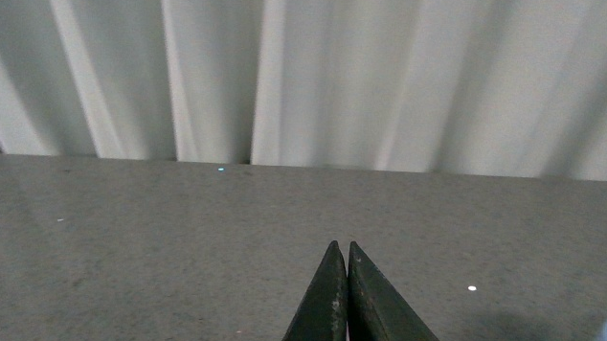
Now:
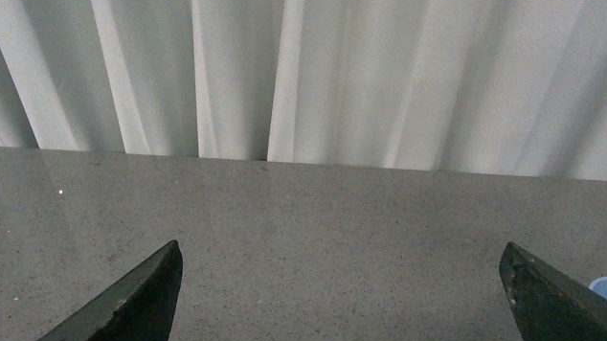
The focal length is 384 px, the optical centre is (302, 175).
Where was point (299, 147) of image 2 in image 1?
[285, 149]
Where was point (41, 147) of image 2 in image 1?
[6, 151]
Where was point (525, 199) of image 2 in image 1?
[525, 204]
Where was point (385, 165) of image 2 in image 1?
[377, 167]
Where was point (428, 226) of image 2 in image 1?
[423, 237]
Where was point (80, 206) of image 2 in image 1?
[46, 220]
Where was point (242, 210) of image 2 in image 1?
[223, 222]
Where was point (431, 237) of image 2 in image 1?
[426, 250]
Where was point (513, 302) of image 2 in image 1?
on the gripper
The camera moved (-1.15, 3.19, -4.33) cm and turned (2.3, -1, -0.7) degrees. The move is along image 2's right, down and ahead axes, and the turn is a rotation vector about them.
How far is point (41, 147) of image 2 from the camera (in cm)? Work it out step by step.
Match in image 1: (6, 151)
Lens distortion: small
Corrected for the turn = (6, 151) rotated by (-2.3, 1, 0.7) degrees = (17, 163)
Shift in x = 17 − 41 = -24 px
Pixels from centre = 17 − 302 = -285 px
Depth = (focal length × move right − pixels from centre × move ahead) ÷ shift = (384 × (-1.15) − (-285) × (-4.33)) ÷ (-24) = (-441.6 − 1234.05) ÷ (-24) = -1675.65 ÷ (-24) = 69.8 cm
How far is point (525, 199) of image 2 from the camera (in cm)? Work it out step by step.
Match in image 1: (525, 204)
Lens distortion: small
Corrected for the turn = (525, 204) rotated by (-2.3, 1, 0.7) degrees = (535, 223)
Shift in y = 223 − 199 = 24 px
Pixels from centre = 223 − 175 = 48 px
Depth = (focal length × move down − pixels from centre × move ahead) ÷ shift = (384 × 3.19 − 48 × (-4.33)) ÷ 24 = (1224.96 − (-207.84)) ÷ 24 = 1432.8 ÷ 24 = 59.7 cm
